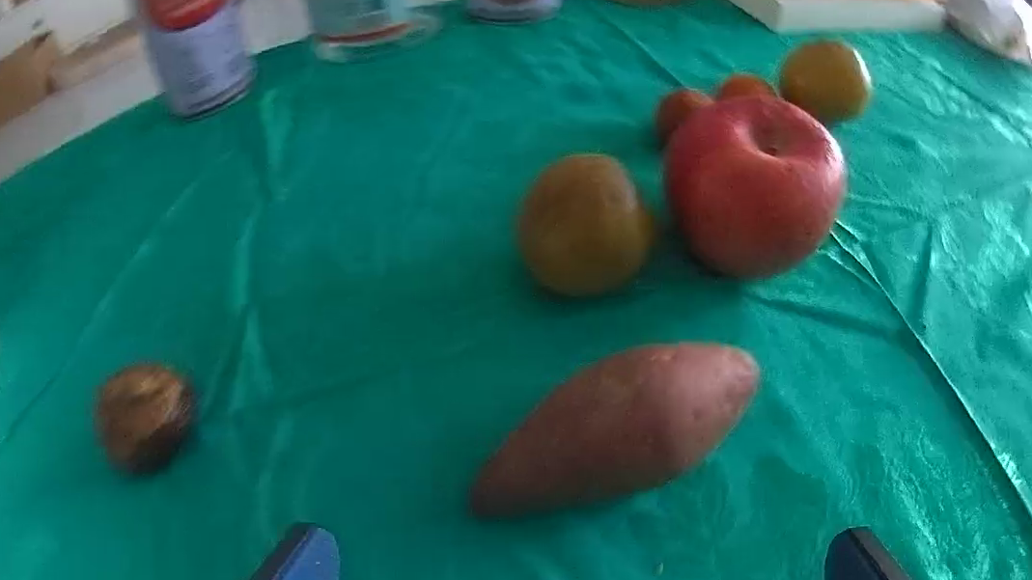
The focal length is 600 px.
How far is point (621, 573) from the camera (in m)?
0.159
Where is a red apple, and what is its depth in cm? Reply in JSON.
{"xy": [755, 172], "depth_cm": 18.2}
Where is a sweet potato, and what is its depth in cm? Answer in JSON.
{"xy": [642, 415], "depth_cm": 14.9}
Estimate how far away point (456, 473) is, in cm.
17.5
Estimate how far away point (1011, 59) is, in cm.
39.7
